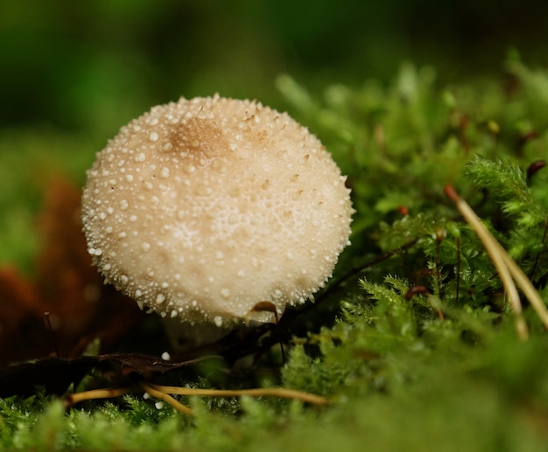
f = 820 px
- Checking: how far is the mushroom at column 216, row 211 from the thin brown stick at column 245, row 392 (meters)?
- Straight line: 0.026 m.
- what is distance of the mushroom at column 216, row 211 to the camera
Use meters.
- Looks like 0.114 m.
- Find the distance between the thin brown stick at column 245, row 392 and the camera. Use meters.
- That's 0.115 m.
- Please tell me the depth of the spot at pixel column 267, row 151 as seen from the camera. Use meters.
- I'd estimate 0.121 m.
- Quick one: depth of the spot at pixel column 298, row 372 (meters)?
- It's about 0.112 m away.
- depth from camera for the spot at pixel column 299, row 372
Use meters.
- Its depth is about 0.112 m.
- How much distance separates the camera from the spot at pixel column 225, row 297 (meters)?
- Its depth is about 0.113 m.
